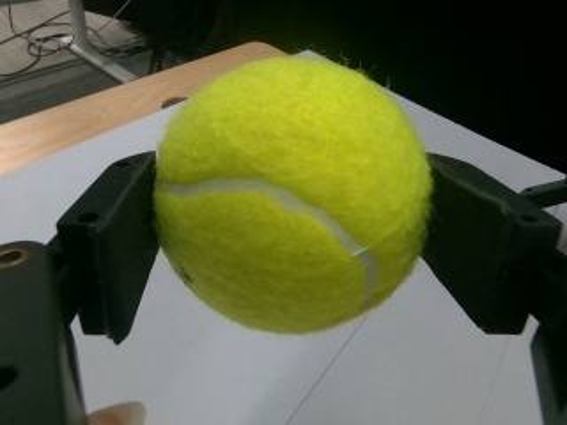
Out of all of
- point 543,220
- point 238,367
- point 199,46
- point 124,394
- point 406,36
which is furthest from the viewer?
point 199,46

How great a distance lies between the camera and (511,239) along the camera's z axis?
0.261 ft

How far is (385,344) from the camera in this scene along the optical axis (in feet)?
0.901

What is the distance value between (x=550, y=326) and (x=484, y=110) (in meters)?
1.016

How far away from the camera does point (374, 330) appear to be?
0.923 feet

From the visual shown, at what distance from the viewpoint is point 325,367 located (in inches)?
9.95

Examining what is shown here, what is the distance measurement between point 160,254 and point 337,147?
23.6 cm

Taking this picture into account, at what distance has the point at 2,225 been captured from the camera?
27.7cm

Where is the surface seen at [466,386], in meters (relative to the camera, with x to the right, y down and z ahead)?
(0.123, 0.118, 0.265)

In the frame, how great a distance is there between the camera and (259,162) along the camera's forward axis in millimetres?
79

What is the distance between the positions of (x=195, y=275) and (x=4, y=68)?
2.074 m

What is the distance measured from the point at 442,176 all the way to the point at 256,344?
191 millimetres

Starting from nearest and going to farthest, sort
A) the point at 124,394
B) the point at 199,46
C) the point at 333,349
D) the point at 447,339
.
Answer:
the point at 124,394, the point at 333,349, the point at 447,339, the point at 199,46

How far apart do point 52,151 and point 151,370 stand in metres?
0.264

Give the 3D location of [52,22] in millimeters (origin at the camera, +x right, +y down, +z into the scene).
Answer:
(-1271, -1049, 2014)

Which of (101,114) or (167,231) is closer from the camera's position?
(167,231)

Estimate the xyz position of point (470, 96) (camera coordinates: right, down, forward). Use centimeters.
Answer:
(46.1, -28.8, 97.3)

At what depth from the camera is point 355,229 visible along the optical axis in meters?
0.081

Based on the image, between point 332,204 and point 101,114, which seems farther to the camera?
point 101,114

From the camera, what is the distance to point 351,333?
275 mm

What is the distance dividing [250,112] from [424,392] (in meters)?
0.244

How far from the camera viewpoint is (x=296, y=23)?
1.444m

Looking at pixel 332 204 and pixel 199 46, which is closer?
pixel 332 204
